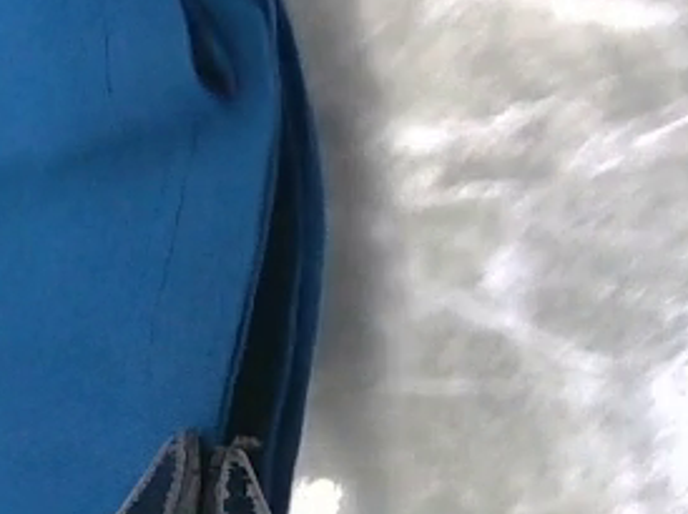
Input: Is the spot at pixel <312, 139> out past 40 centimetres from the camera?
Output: no
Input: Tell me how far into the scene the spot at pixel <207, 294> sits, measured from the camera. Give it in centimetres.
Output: 21.9 centimetres
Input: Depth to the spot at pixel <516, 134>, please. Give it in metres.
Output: 0.217 metres
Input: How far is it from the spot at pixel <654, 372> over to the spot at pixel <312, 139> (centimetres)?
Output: 8.7 centimetres
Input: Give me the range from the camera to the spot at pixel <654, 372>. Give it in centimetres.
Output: 21.0 centimetres
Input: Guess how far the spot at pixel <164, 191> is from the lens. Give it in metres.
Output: 0.224 metres
